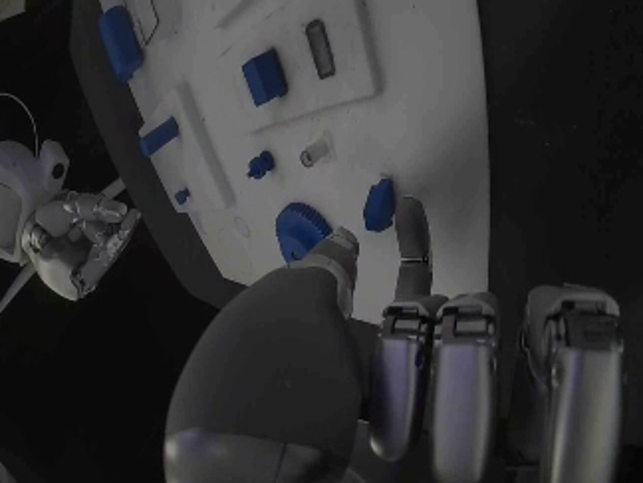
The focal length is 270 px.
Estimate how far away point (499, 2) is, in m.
0.083
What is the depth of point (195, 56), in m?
0.170
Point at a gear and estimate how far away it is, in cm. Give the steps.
Location: (298, 225)
Edges: (279, 244), (319, 210)
Size in the image = sqrt((319 - 279)^2 + (244 - 210)^2) = 52 px
Actual size: about 4.3 cm
Depth = focal length * actual size / size in the image = 270 * 4.3 / 52 = 22.3 cm
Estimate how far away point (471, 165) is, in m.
0.127
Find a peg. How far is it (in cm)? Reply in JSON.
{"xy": [382, 205], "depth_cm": 14.7}
